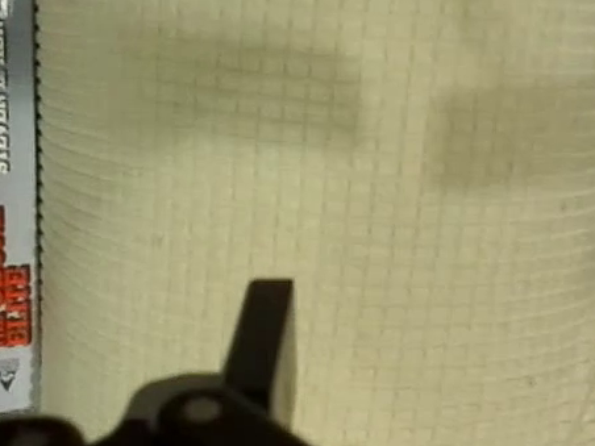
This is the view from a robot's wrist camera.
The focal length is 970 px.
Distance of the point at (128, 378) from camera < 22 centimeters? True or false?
False
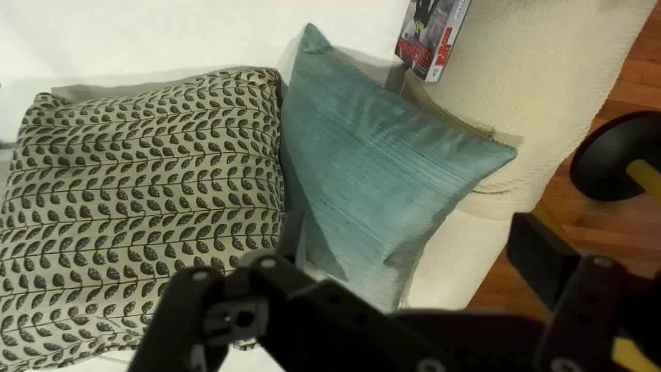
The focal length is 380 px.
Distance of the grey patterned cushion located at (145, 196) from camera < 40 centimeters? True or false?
False
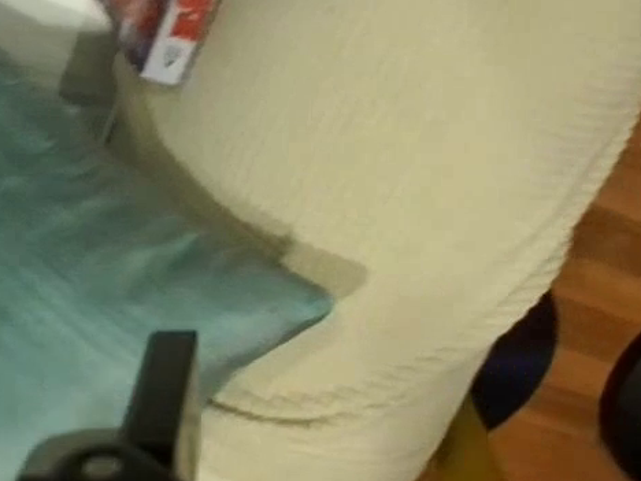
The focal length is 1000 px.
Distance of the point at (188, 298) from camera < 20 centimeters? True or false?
False
